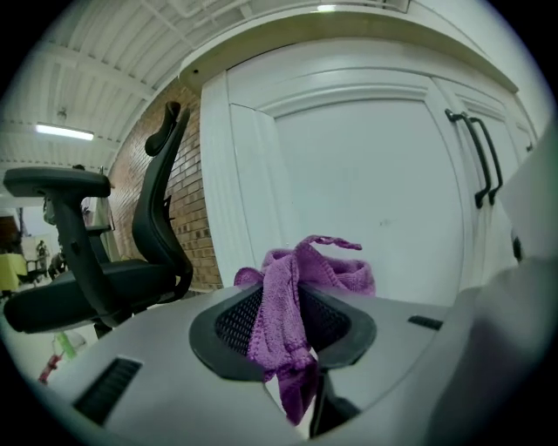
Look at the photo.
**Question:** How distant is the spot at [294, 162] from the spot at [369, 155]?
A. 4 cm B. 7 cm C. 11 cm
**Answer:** B

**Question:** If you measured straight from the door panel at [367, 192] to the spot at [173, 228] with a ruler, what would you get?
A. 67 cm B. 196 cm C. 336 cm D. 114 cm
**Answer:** D

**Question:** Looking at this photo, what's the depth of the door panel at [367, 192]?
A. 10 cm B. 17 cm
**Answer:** A

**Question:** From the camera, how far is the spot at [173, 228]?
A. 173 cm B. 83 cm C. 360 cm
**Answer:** B

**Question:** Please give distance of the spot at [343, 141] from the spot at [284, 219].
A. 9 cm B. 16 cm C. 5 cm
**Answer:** A

